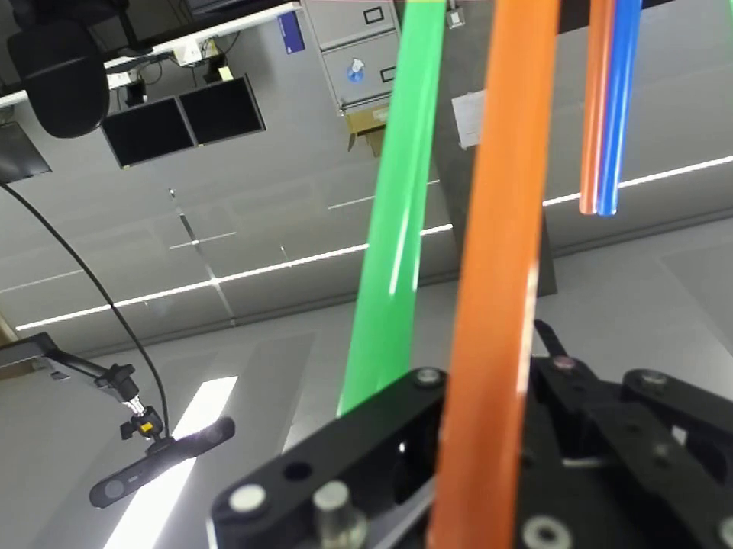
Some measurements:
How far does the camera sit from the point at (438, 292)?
3.908 m.
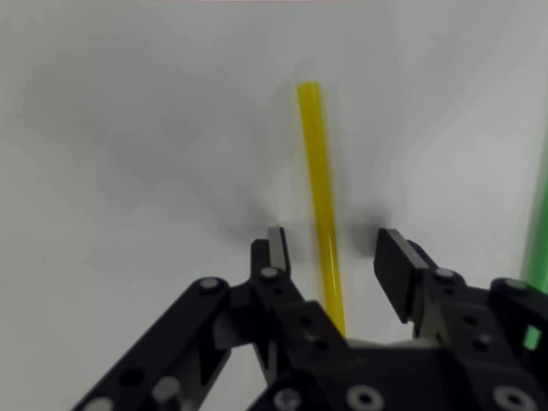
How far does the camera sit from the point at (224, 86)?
0.142 m.
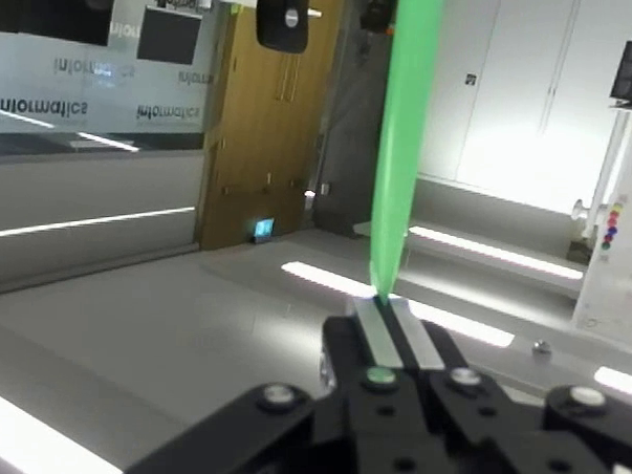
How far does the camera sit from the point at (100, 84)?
4.642 m.
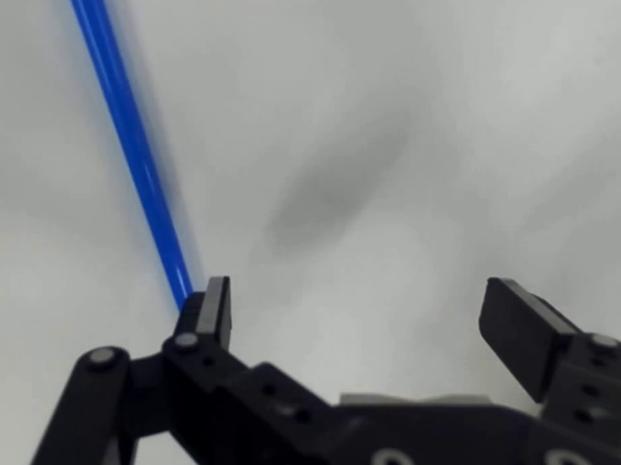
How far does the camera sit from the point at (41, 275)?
0.162 m.
